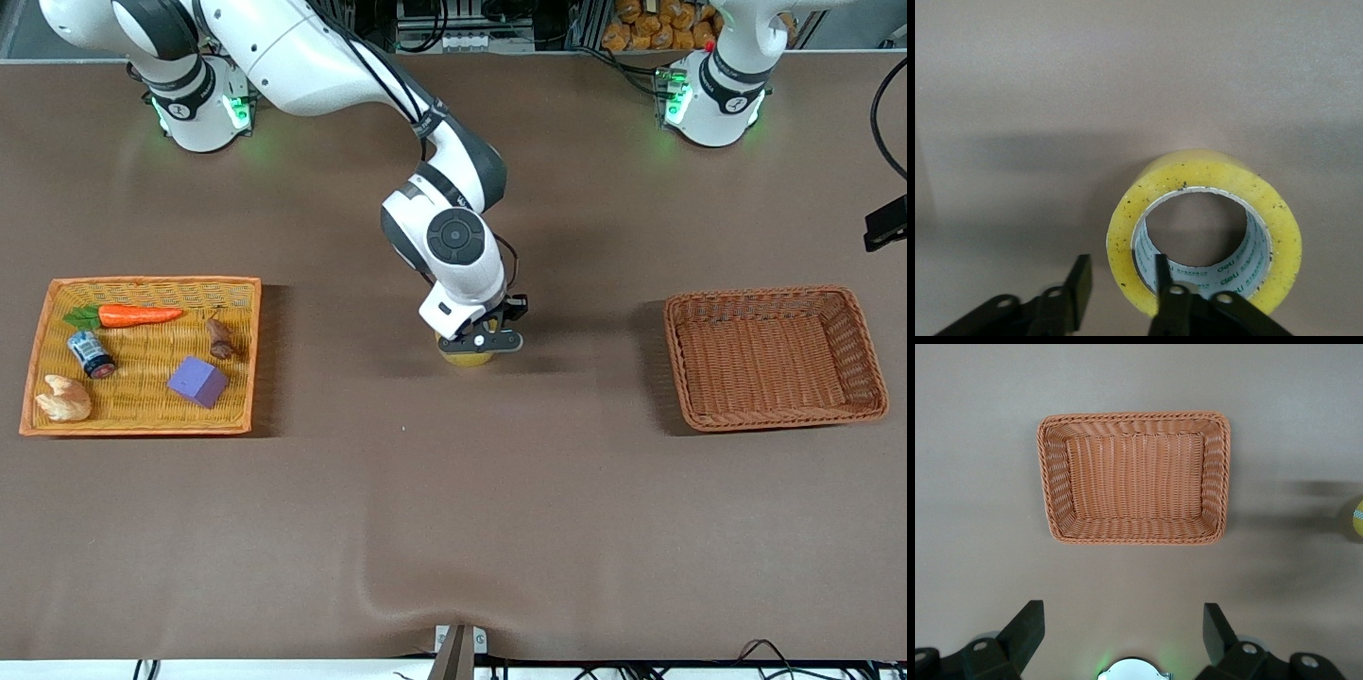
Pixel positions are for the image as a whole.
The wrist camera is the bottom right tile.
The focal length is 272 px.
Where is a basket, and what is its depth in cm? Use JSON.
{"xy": [1133, 477], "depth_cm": 56.1}
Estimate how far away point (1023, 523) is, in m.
0.604
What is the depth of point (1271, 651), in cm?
66.7
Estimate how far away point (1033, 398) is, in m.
0.527
